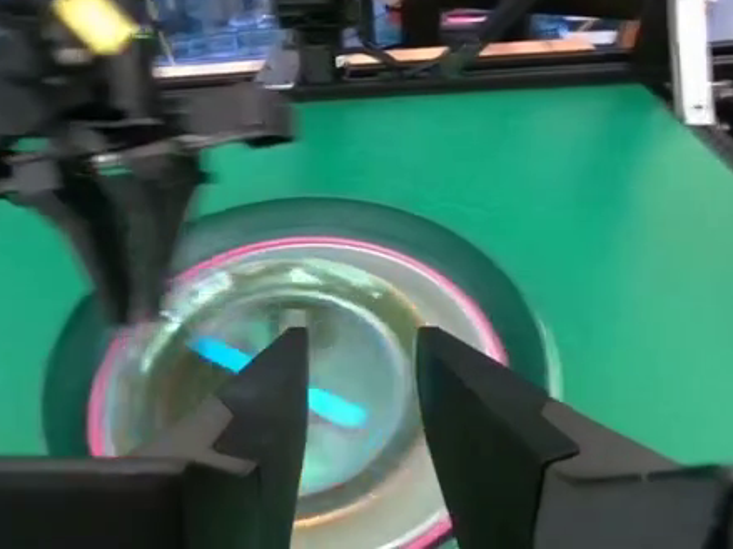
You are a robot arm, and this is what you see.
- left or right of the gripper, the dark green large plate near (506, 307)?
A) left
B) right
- B
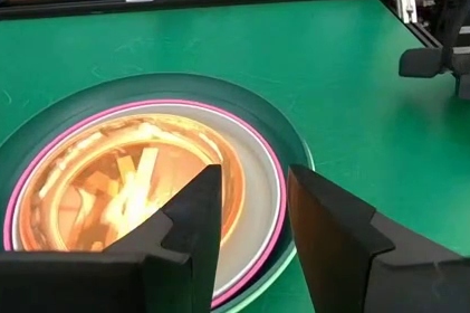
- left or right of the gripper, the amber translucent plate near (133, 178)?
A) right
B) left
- B
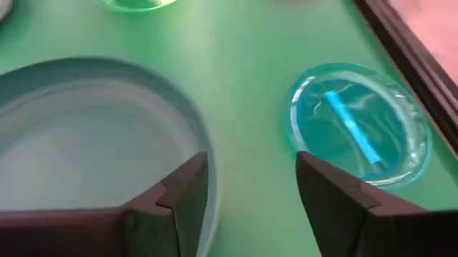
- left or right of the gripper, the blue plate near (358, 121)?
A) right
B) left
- A
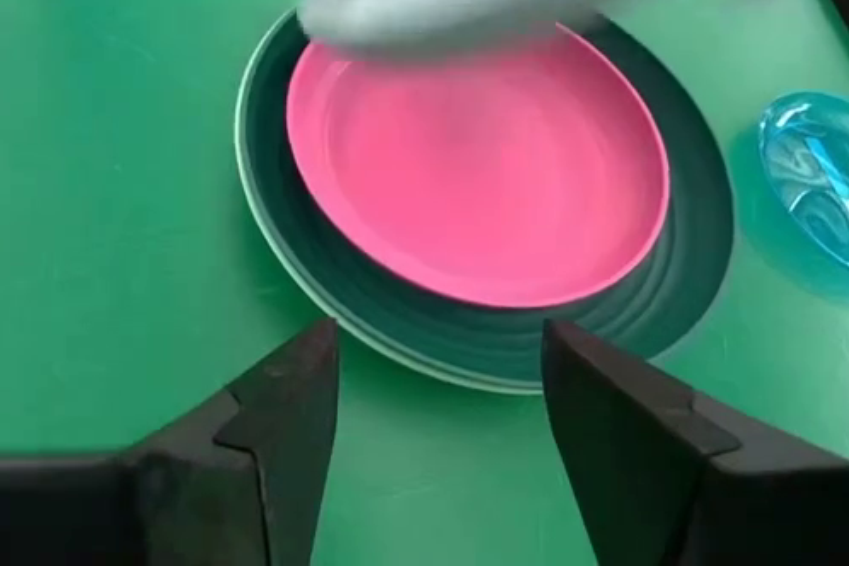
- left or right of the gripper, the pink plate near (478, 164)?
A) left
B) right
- B
